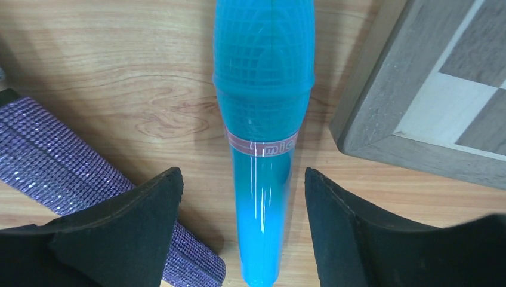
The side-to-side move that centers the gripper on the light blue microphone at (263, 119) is 0.5 in right.
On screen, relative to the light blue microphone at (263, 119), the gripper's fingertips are lower.
